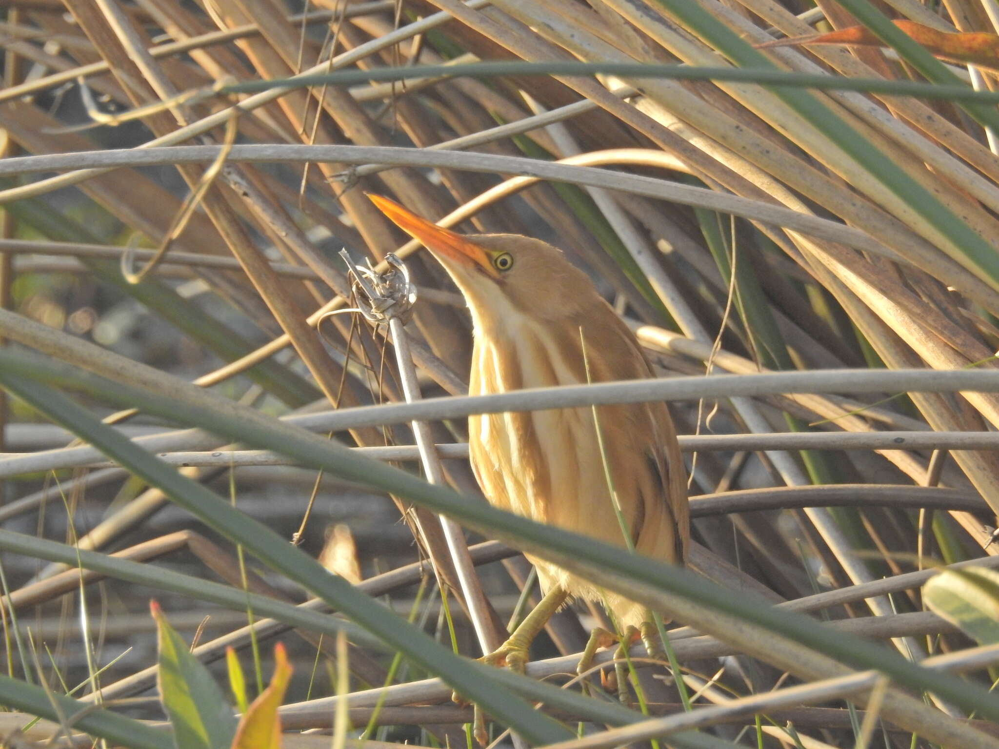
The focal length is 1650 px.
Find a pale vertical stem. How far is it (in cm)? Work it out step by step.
Position in the image: (437, 479)
Edge pixels: (389, 320), (490, 652)
Size in pixels = √((490 − 389)² + (652 − 320)²) = 347 px
Real size ≈ 12.6 cm
Distance from the camera = focal length × real size / size in pixels = 1650 × 12.6 / 347 = 59.9 cm
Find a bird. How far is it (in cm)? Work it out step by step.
Position in the image: (560, 445)
Edge pixels: (489, 234), (649, 641)
Size in pixels = √((649 − 489)² + (641 − 234)²) = 437 px
Real size ≈ 17.6 cm
Distance from the camera = focal length × real size / size in pixels = 1650 × 17.6 / 437 = 66.5 cm
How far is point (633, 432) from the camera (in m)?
0.663
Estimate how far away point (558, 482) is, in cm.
66.2
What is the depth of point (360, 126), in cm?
70.8
